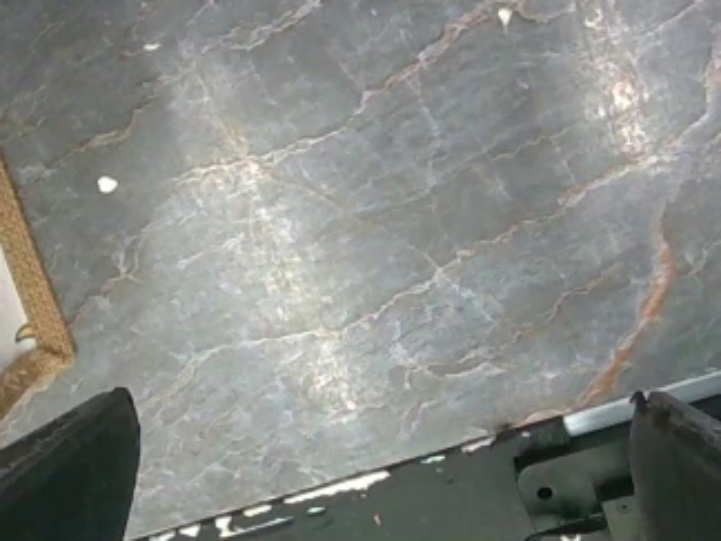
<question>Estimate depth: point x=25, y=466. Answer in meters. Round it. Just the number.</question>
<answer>0.11</answer>
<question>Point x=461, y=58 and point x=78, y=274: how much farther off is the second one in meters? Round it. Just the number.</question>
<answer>0.05</answer>
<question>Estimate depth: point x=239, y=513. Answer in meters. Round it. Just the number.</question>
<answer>0.38</answer>
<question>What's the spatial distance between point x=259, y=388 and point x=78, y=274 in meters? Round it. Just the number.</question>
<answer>0.08</answer>
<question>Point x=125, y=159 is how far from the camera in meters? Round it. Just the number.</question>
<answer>0.33</answer>
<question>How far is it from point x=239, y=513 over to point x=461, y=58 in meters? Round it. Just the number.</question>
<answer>0.22</answer>
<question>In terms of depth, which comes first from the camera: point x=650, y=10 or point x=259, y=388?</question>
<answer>point x=650, y=10</answer>
